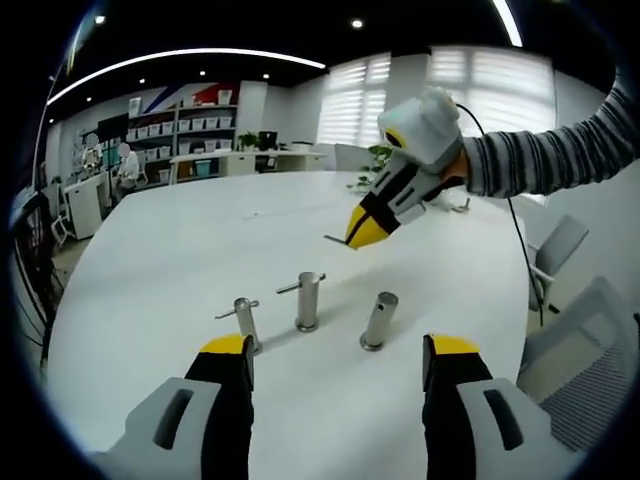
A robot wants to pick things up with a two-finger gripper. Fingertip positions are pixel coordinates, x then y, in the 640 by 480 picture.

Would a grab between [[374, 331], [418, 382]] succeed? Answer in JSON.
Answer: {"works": false, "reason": "finger_hits_object"}

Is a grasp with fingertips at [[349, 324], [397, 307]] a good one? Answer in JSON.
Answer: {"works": true}

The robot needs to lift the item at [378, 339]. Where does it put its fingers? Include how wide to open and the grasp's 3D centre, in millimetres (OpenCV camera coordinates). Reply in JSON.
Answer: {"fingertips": [[348, 313], [408, 321]], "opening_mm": 62, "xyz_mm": [45, 72, 196]}

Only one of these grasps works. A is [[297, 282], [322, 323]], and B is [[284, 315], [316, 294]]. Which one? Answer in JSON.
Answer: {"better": "A", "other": "too_narrow"}

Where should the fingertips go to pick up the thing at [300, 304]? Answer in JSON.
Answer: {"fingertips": [[273, 322], [324, 289]]}

